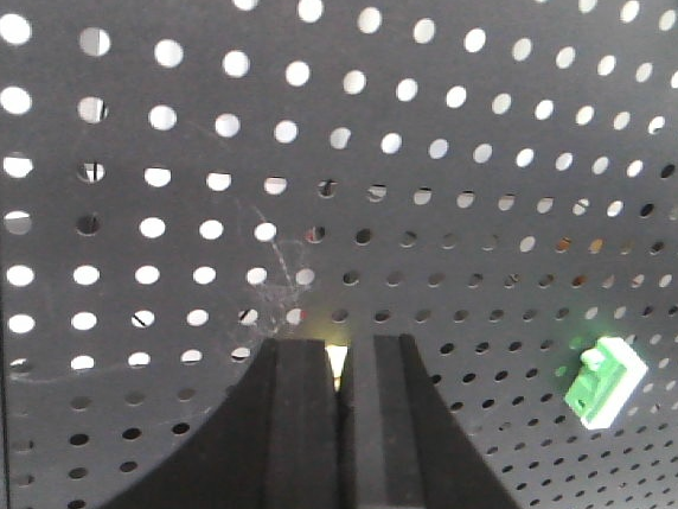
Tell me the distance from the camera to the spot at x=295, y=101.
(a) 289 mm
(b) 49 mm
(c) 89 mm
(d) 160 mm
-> (d) 160 mm
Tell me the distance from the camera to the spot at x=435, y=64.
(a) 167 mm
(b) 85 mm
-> (a) 167 mm
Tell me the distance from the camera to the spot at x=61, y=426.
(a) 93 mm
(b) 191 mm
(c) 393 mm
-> (b) 191 mm
